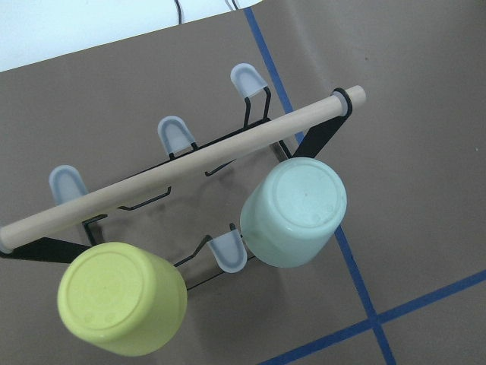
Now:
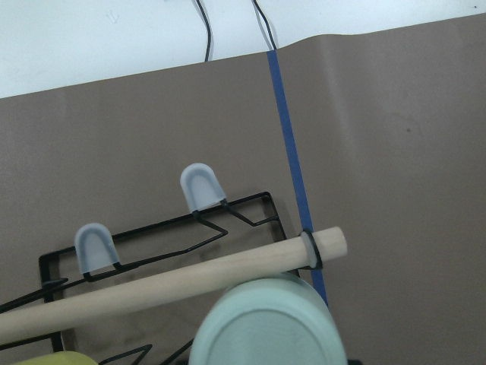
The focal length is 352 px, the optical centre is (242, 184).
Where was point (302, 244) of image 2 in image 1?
[336, 98]
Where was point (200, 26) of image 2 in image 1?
[169, 1]
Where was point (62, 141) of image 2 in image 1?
[71, 102]
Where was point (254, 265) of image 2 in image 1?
[307, 116]
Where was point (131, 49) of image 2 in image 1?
[106, 23]
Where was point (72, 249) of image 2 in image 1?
hidden
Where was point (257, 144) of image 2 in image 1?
hidden
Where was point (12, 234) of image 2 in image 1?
[39, 190]
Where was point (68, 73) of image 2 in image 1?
[47, 51]
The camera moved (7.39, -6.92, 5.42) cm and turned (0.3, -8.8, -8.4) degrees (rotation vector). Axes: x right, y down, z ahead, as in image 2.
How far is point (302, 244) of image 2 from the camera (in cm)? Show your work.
Same point in image 1: (336, 98)
Lens distortion: small
Corrected for the turn = (336, 98) rotated by (-0.3, 8.8, 8.4) degrees = (409, 115)
Shift in y = 115 − 244 = -129 px
Pixels from centre = 115 − 184 = -69 px
Depth = (focal length × move down − pixels from centre × move ahead) ÷ shift = (352 × (-6.92) − (-69) × 5.42) ÷ (-129) = (-2435.84 − (-373.98)) ÷ (-129) = -2061.86 ÷ (-129) = 16.0 cm
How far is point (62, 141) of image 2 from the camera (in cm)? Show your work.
Same point in image 1: (71, 102)
Lens distortion: small
Corrected for the turn = (71, 102) rotated by (-0.3, 8.8, 8.4) degrees = (146, 90)
Shift in x = 146 − 62 = 84 px
Pixels from centre = 146 − 242 = -96 px
Depth = (focal length × move right − pixels from centre × move ahead) ÷ shift = (352 × 7.39 − (-96) × 5.42) ÷ 84 = (2601.28 − (-520.32)) ÷ 84 = 3121.6 ÷ 84 = 37.2 cm
